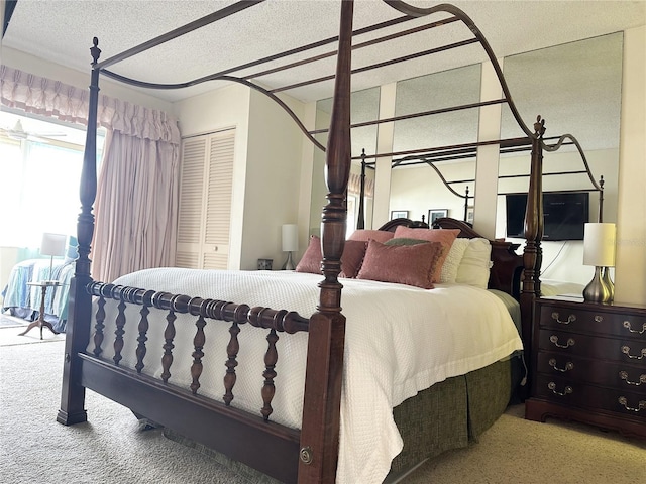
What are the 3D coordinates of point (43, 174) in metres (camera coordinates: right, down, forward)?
(-3.98, -0.96, 6.76)

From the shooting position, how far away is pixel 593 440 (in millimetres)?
2428

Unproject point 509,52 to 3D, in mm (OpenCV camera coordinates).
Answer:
(1389, -1412, 3533)

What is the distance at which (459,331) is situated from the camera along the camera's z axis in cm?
214

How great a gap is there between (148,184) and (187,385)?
11.7 feet

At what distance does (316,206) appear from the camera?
15.7ft

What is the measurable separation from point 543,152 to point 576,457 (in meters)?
2.00

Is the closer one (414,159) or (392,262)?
(392,262)

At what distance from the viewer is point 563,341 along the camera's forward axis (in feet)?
8.60

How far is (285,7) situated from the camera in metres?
3.13

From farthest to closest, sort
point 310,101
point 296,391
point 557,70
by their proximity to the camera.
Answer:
point 310,101 > point 557,70 > point 296,391

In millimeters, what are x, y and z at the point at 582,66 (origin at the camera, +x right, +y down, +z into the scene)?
(1789, -1212, 3260)

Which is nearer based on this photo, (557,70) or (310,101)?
(557,70)

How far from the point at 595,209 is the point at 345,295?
2.24m

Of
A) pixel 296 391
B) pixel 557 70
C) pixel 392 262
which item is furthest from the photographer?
pixel 557 70

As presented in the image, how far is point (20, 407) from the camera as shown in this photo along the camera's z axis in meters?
2.44

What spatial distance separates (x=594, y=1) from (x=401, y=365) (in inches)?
101

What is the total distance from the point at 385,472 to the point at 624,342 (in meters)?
1.72

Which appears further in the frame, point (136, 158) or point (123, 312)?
point (136, 158)

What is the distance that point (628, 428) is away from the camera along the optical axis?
2389 mm

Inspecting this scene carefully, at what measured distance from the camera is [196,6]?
3.22 metres

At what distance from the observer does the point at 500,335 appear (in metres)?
2.54

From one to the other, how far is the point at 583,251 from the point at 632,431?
1.02m
